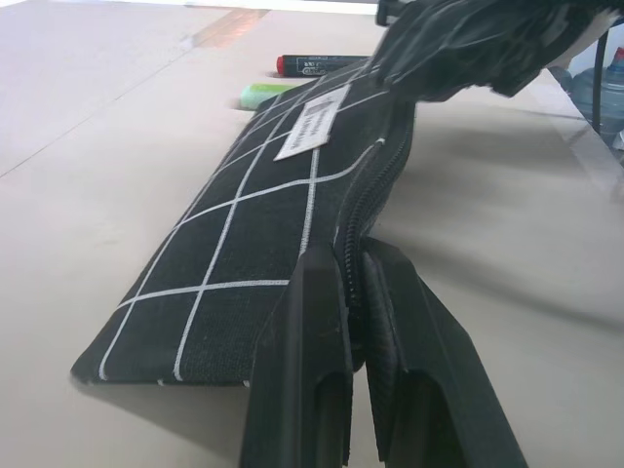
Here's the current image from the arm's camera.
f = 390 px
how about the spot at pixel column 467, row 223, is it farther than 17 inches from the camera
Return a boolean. false
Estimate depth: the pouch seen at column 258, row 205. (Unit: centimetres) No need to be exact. 15 centimetres
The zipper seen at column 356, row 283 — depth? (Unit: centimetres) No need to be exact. 8 centimetres
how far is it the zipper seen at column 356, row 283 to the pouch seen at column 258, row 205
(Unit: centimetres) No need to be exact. 8 centimetres
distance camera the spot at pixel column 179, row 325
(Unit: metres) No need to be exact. 0.13 metres
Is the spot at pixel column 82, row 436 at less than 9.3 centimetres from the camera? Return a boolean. false
